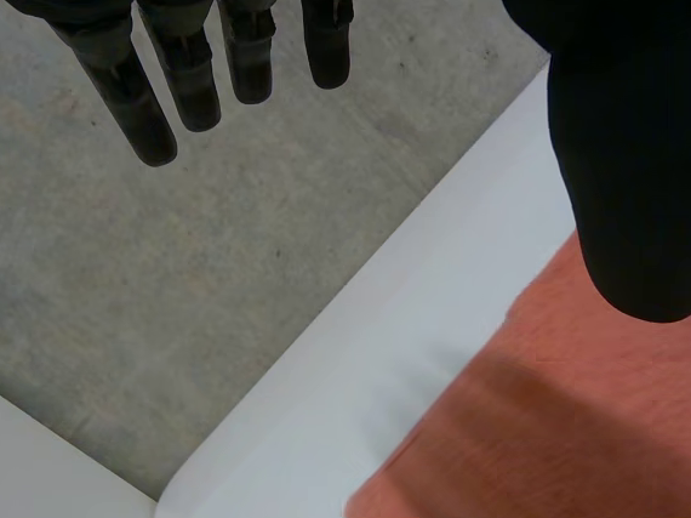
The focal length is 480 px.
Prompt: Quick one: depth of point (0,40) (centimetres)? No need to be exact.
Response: 55 cm

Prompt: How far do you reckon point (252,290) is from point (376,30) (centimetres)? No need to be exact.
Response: 39 cm

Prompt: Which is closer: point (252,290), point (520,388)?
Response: point (520,388)

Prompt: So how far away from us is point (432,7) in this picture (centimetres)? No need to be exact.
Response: 67 cm

